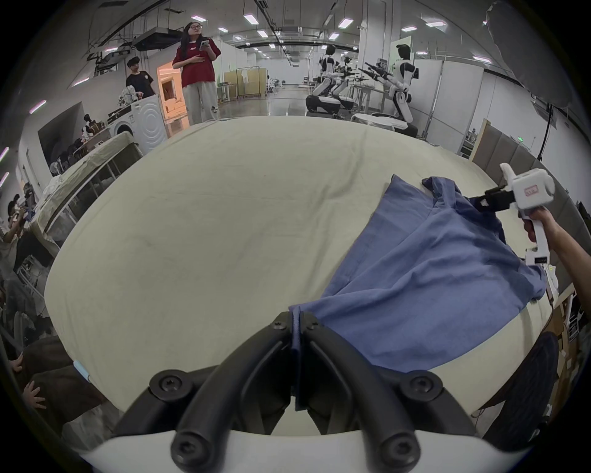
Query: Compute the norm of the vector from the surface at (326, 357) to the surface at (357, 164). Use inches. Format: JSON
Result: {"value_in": 18}
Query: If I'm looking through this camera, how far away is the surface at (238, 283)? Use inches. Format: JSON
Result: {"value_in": 7}
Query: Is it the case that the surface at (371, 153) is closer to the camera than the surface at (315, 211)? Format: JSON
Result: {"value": false}
